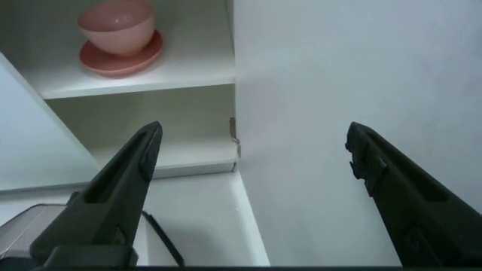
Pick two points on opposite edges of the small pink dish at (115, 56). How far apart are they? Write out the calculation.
Physical span ≈ 15.4 cm
Edge pixels: (82, 62), (161, 50)
Span in pixels = √((161 - 82)² + (62 - 50)²) = 80 px
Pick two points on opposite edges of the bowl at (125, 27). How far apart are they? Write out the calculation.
Physical span ≈ 13.3 cm
Edge pixels: (80, 27), (154, 27)
Span in pixels = 154 - 80 = 74 px
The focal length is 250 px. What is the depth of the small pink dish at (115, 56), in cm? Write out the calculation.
Depth = focal length · physical span / span in pixels = 250 · 15.4 / 80 = 48.1 cm
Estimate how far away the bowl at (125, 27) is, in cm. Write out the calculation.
Depth = focal length · physical span / span in pixels = 250 · 13.3 / 74 = 44.9 cm
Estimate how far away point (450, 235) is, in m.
0.063
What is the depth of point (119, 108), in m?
0.767
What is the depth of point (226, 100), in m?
0.772
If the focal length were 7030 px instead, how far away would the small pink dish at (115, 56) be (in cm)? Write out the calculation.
Depth = focal length · physical span / span in pixels = 7030 · 15.4 / 80 = 1353.3 cm
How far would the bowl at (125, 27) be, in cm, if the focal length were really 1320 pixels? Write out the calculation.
Depth = focal length · physical span / span in pixels = 1320 · 13.3 / 74 = 237.2 cm
